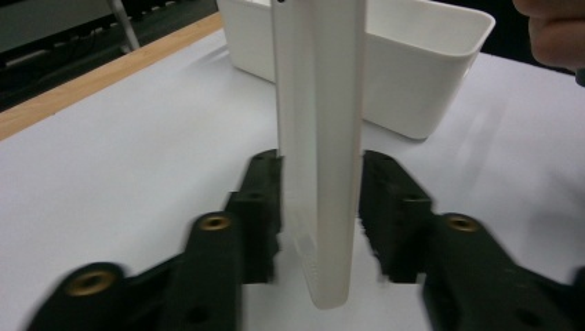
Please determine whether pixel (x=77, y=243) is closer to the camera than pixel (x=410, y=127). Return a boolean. True
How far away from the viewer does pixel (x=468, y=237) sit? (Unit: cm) 6.5
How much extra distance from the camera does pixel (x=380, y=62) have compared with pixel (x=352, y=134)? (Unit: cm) 18.7
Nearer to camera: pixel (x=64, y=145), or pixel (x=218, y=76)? pixel (x=64, y=145)
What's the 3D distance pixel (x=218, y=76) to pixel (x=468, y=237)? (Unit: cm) 37.0
